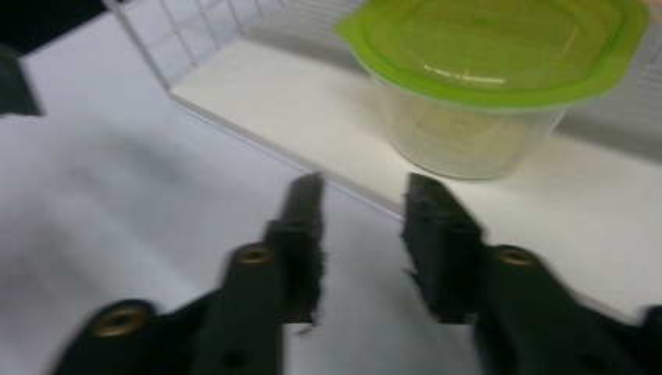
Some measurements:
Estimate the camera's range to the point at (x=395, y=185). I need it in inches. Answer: Approximately 6.6 in.
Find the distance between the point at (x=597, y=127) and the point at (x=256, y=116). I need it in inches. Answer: I get 7.4 in.
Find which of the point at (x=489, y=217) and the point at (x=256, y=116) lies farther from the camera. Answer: The more distant is the point at (x=256, y=116).
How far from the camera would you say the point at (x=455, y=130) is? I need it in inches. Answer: About 5.7 in from the camera.
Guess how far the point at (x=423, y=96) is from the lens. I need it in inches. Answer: Estimated at 4.6 in.
